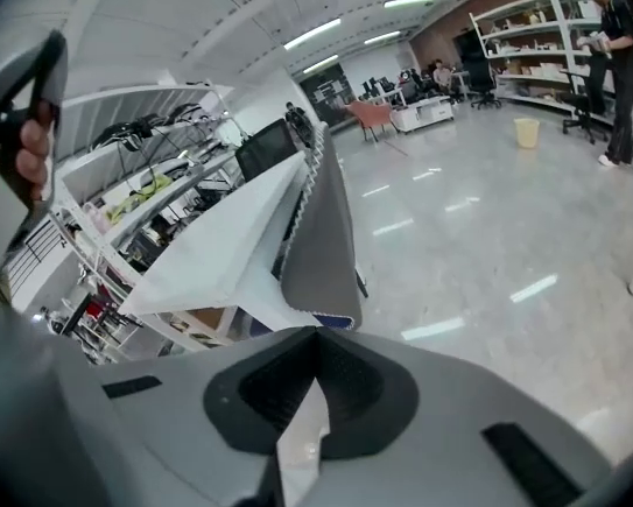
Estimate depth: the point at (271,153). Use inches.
43.0 inches
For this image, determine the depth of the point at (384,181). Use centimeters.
172.4 centimeters
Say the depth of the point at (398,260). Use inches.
39.2 inches
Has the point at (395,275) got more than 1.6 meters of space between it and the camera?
no
